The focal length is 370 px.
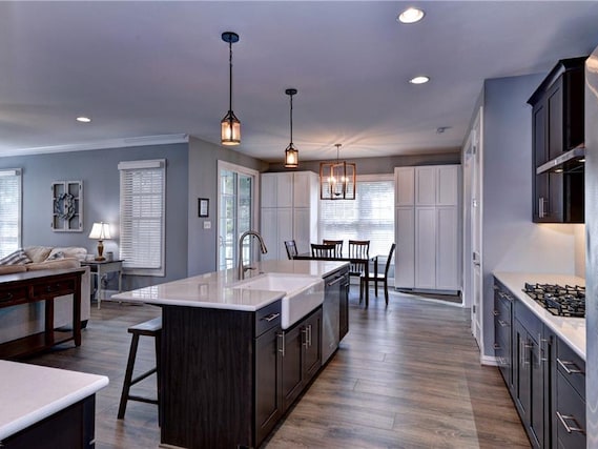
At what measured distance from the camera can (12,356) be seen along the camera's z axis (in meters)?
3.50

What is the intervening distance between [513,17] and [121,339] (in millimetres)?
4662

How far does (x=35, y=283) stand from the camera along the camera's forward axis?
11.8ft

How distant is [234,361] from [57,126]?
502cm

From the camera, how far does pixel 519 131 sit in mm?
3386

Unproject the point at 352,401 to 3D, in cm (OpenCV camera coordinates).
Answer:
(40, 131, 276)

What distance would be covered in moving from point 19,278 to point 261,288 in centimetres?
234

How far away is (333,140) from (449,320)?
10.5 feet

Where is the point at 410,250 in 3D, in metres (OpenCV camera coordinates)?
(2.05, 0.48, 6.86)

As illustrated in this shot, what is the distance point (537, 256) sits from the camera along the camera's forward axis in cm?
332

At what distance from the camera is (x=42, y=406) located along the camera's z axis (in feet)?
2.72

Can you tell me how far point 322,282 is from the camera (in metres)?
2.99

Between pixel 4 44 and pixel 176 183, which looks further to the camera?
pixel 176 183

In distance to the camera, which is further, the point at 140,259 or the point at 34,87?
the point at 140,259

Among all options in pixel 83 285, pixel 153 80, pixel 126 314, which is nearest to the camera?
pixel 153 80

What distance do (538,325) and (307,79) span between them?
2.69m

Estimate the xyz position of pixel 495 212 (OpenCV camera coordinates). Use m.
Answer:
(1.82, -0.11, 3.45)

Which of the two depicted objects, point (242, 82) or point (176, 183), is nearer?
point (242, 82)

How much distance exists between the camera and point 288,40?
107 inches

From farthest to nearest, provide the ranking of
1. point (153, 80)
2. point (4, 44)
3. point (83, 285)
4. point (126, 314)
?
point (126, 314) → point (83, 285) → point (153, 80) → point (4, 44)

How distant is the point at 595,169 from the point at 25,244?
27.7ft

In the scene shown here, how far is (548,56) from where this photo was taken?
294 cm

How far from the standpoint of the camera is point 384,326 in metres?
4.69
